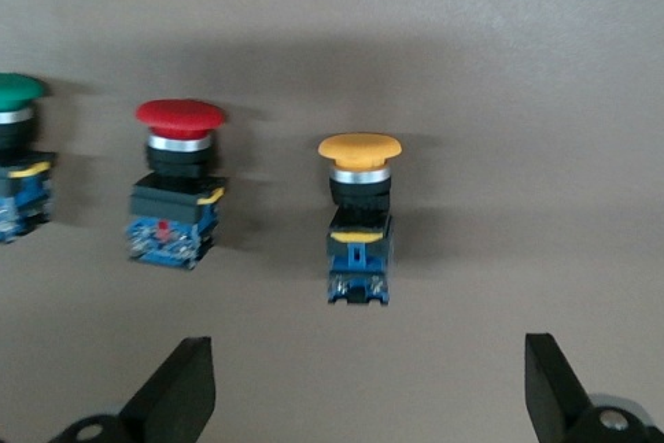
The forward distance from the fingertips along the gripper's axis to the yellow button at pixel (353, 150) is 0.088 meters.
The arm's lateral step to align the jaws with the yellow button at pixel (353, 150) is 0.012 meters to the left.
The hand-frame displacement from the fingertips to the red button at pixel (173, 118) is 0.094 meters to the left, 0.065 meters up and 0.088 meters forward.
